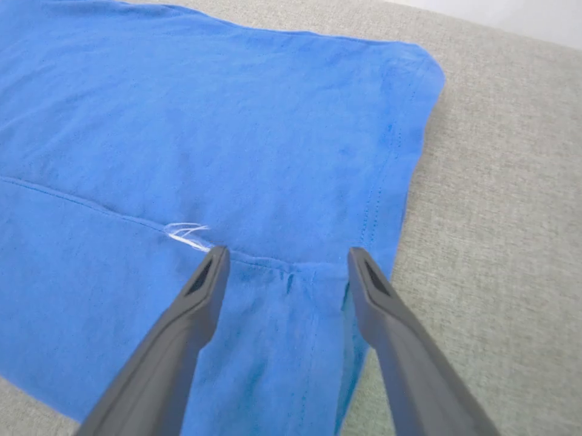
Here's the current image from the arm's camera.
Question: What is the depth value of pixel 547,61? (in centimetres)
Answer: 23 cm

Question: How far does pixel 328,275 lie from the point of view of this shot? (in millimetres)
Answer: 142 mm

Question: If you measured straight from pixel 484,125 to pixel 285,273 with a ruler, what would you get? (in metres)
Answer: 0.16 m

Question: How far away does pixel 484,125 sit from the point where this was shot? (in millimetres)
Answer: 192 mm

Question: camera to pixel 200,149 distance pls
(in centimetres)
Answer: 17 cm

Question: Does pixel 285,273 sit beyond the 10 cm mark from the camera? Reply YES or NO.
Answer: YES

